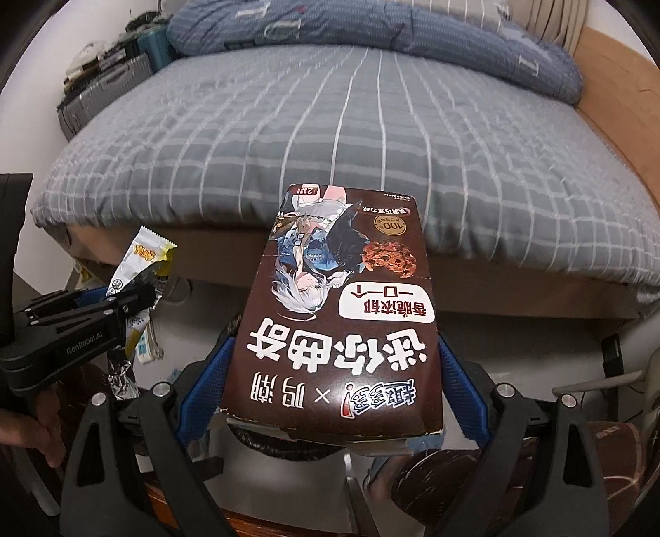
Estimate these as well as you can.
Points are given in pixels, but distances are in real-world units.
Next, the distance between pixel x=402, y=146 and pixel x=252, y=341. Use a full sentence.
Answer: The distance from pixel x=402, y=146 to pixel x=252, y=341 is 23.7 centimeters.
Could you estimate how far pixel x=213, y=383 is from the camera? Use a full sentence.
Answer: The distance between the lens and pixel x=213, y=383 is 8.1 centimeters.
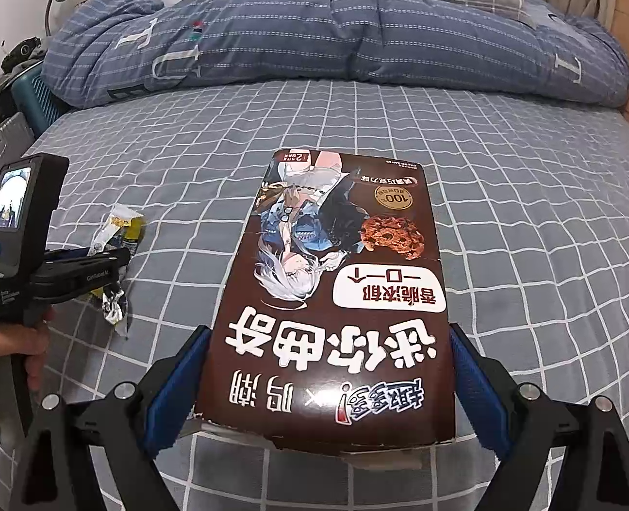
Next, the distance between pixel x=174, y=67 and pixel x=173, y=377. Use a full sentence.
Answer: The distance from pixel x=174, y=67 to pixel x=173, y=377 is 74.5 centimeters.
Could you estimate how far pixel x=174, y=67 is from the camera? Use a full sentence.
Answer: The distance between the lens and pixel x=174, y=67 is 55.8 centimeters.
